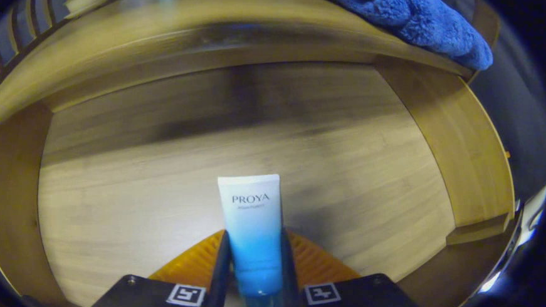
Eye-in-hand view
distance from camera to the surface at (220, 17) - 76 millimetres.
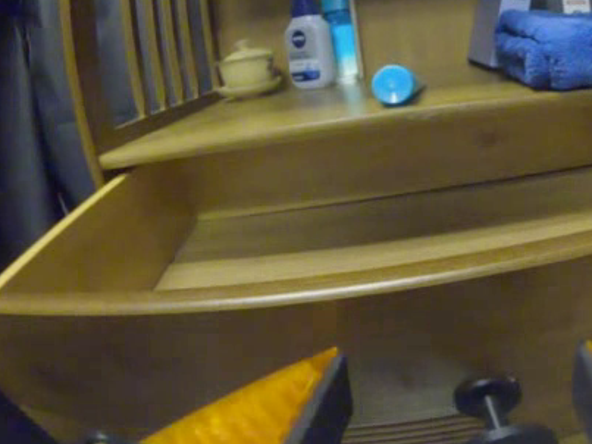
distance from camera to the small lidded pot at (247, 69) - 585 millimetres.
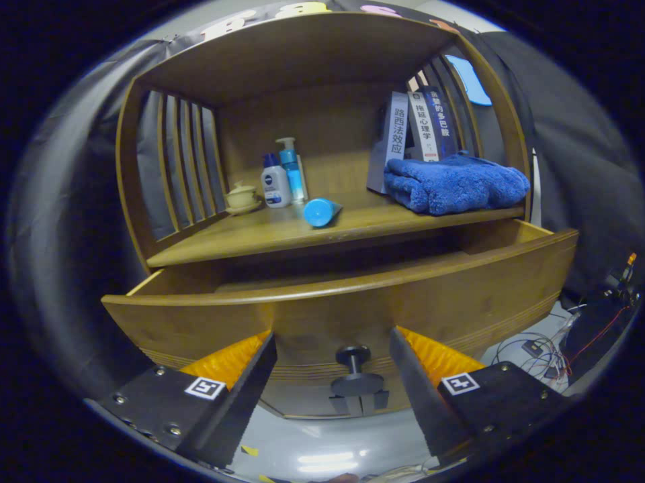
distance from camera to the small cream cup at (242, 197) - 463 millimetres.
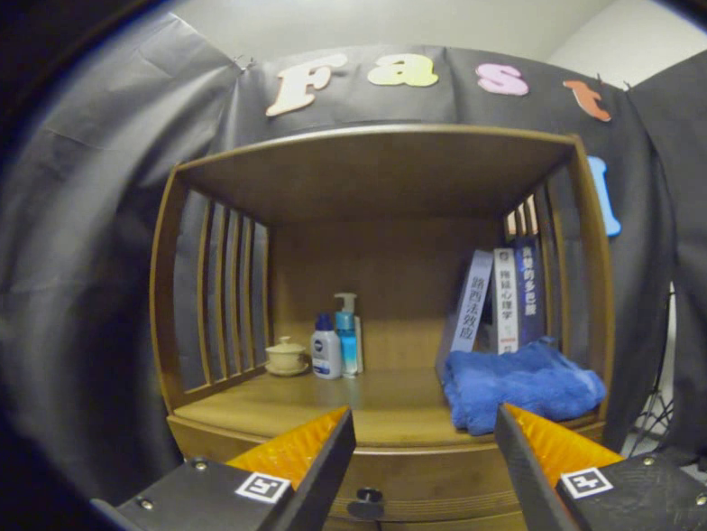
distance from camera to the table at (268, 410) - 359 millimetres.
